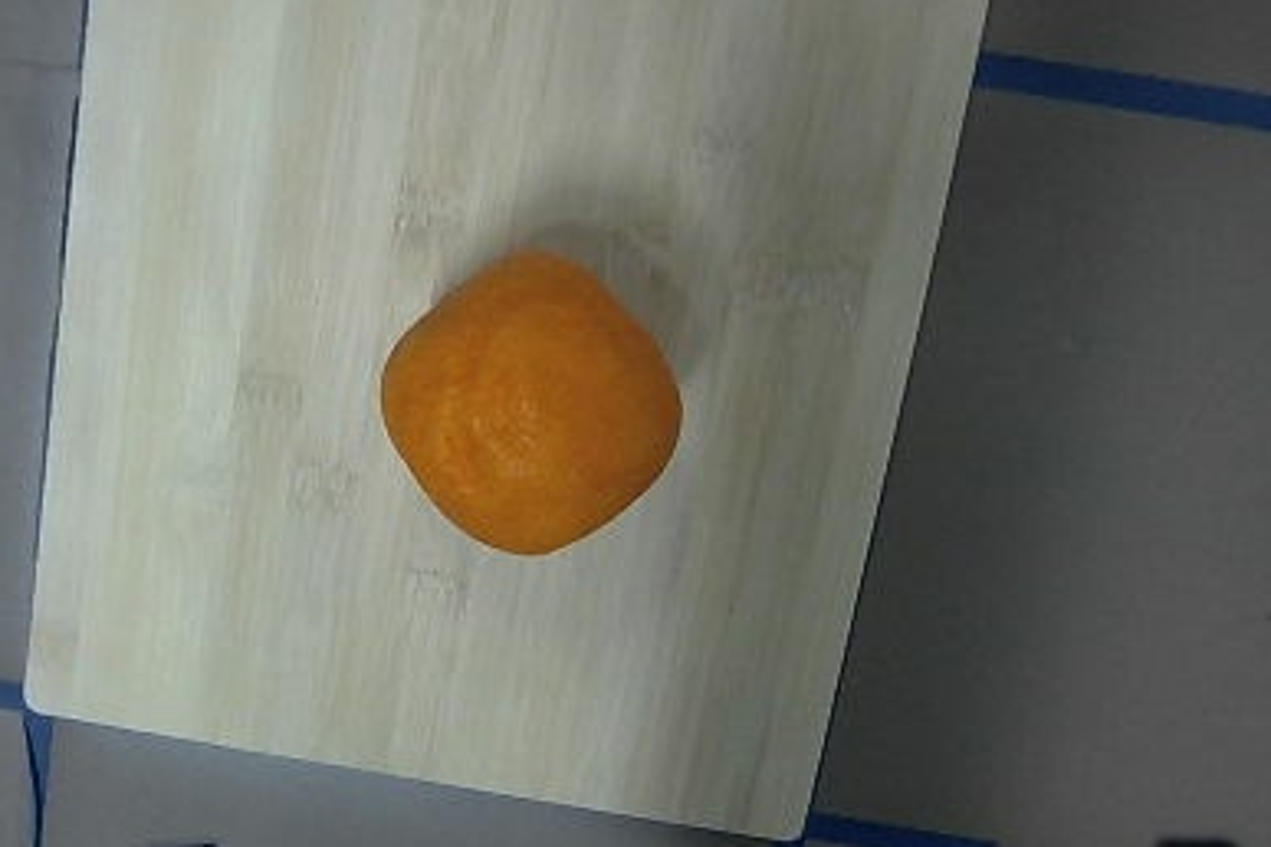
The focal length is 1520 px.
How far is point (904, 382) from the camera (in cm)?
42.8
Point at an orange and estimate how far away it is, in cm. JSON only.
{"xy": [533, 412], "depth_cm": 36.8}
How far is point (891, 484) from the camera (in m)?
0.44
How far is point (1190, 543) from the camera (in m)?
0.45
